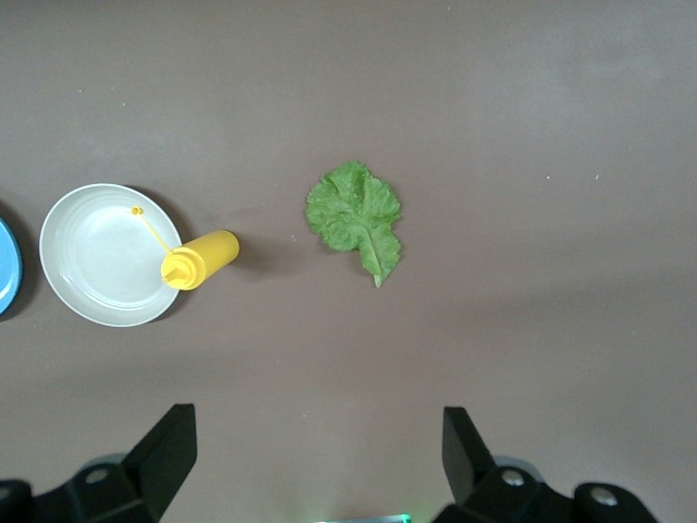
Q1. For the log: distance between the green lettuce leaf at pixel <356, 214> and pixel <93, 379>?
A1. 47.6 cm

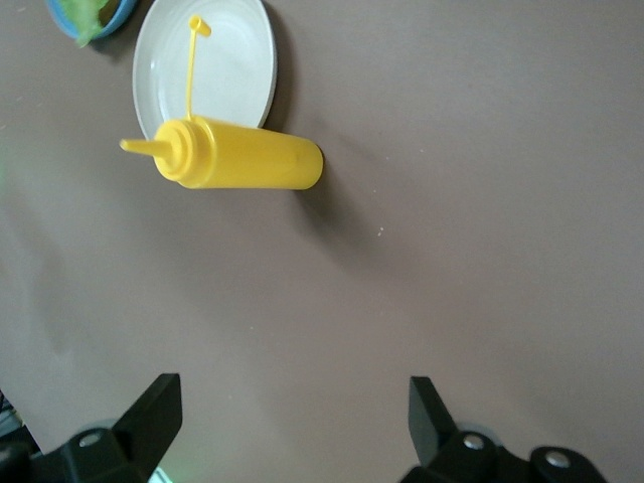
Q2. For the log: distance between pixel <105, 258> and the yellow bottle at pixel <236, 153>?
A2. 39.1 cm

